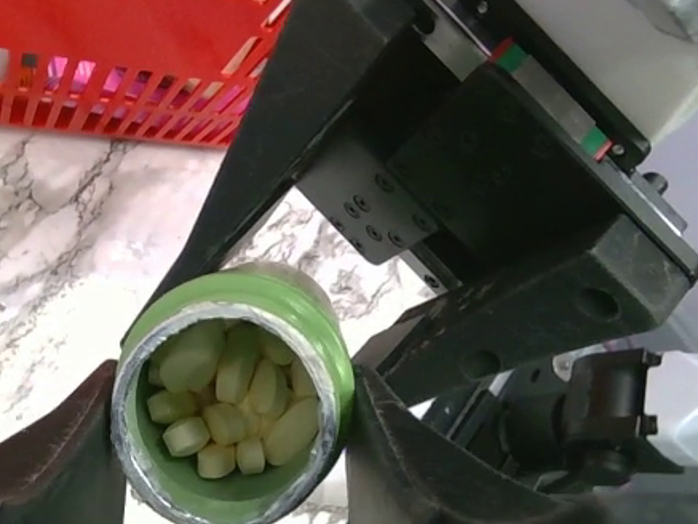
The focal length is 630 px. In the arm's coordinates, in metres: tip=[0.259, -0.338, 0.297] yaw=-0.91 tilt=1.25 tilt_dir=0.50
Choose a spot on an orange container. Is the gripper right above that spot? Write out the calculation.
Orange container: at (58, 16)
Where the gripper would land: (242, 374)
Offset right in the image ≈ -0.047 m
Offset up in the image ≈ 0.196 m
Image right, in the arm's axes = (cos(yaw), sin(yaw)) = (cos(-0.91), sin(-0.91)) = (0.614, -0.790)
Image up, in the arm's axes = (-sin(yaw), cos(yaw)) = (0.790, 0.614)
Move = offset right × image right + offset up × image up = -0.047 × (0.614, -0.790) + 0.196 × (0.790, 0.614) = (0.126, 0.157) m
New position = tip + move = (0.259, -0.338) + (0.126, 0.157) = (0.385, -0.181) m
Length of the move = √(0.126² + 0.157²) = 0.201 m
Lined up (within 0.02 m)? 0.201 ≥ 0.02, so no
